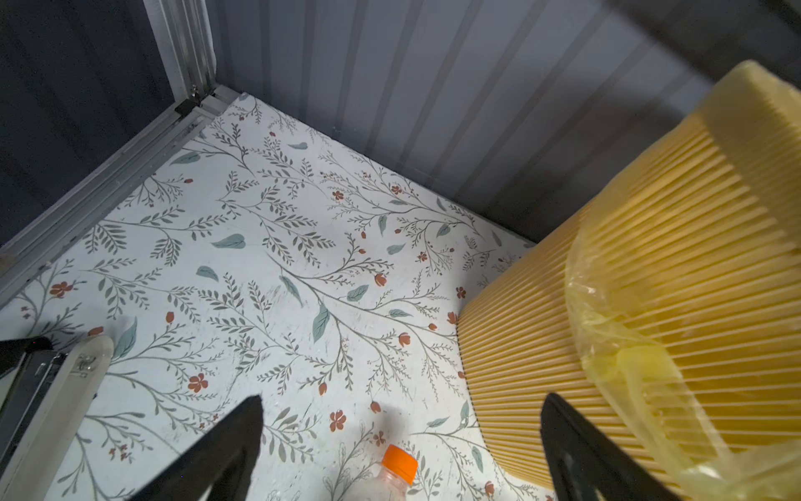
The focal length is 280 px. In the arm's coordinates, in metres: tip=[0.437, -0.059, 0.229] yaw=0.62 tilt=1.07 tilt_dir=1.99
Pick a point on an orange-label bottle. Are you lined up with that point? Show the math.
Orange-label bottle: at (397, 468)
Spot straight below the gripper: (318, 433)
Error right in the image ≈ 0.062 m
Error up in the image ≈ -0.025 m
Image right, in the arm's axes = (cos(yaw), sin(yaw)) = (cos(0.62), sin(0.62)) = (0.814, 0.581)
Image up, in the arm's axes = (-sin(yaw), cos(yaw)) = (-0.581, 0.814)
Move = error right × image right + error up × image up = 0.062 × (0.814, 0.581) + (-0.025) × (-0.581, 0.814) = (0.065, 0.016) m
New position = tip + move = (0.437, -0.059) + (0.065, 0.016) = (0.502, -0.043) m
Distance to move = √(0.065² + 0.016²) = 0.067 m
Lined up (within 0.02 m)? 0.067 ≥ 0.02, so no
